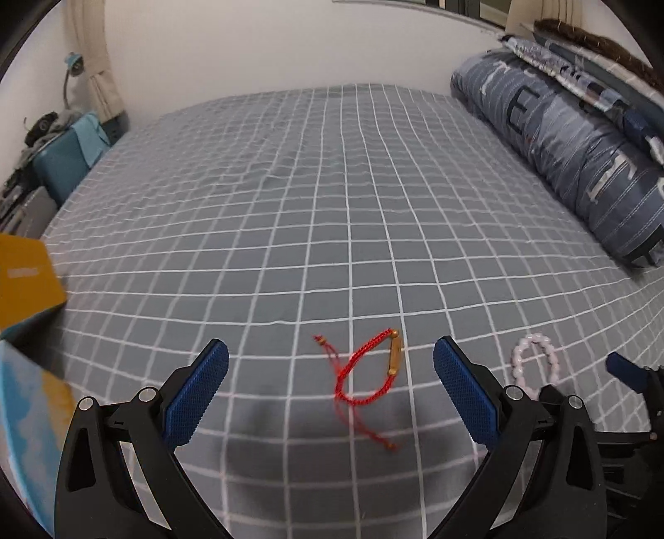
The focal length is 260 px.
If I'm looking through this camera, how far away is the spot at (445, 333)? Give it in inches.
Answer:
8.8 inches from the camera.
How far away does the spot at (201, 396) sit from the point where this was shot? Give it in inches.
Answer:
The spot at (201, 396) sits about 3.1 inches away.
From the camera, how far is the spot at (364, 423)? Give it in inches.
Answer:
I'd estimate 6.7 inches.
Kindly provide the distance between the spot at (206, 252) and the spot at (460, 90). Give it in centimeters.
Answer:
It's about 101.4 centimeters.
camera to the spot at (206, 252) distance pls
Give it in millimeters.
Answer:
Roughly 312 millimeters from the viewpoint.
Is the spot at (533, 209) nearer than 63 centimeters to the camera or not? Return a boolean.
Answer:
true
